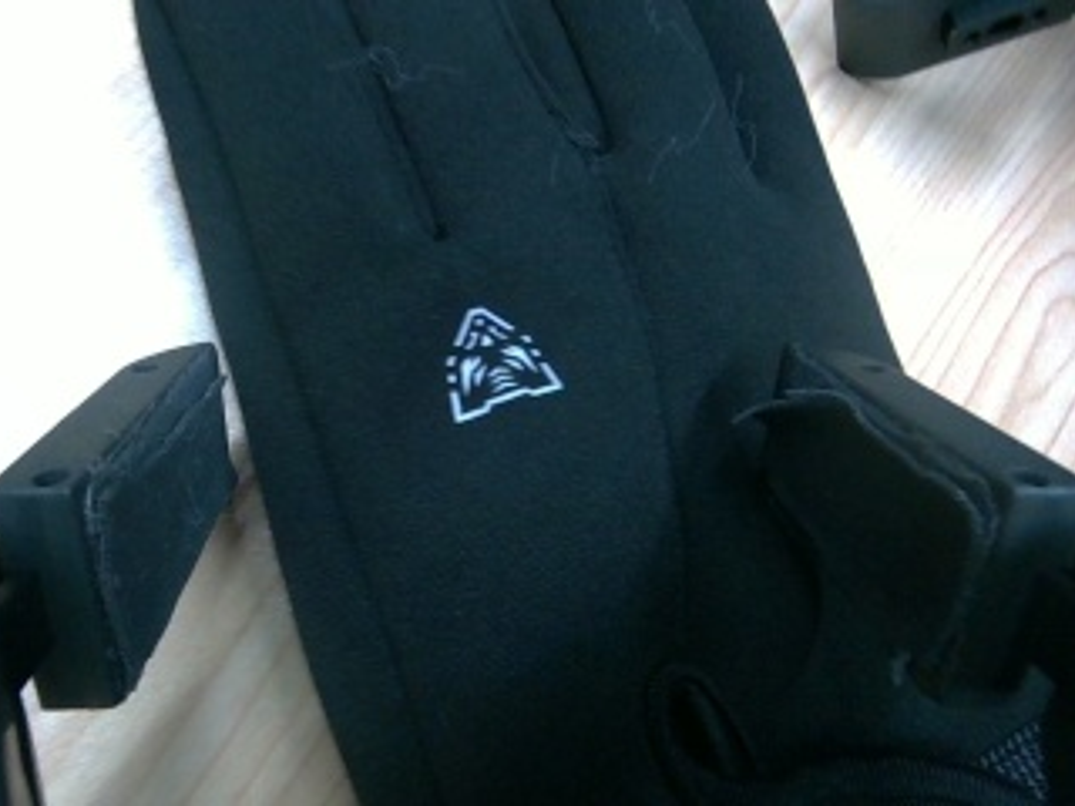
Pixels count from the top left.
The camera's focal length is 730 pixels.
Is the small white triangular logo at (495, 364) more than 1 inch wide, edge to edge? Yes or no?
No
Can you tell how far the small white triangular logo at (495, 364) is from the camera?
Depth: 0.097 meters.
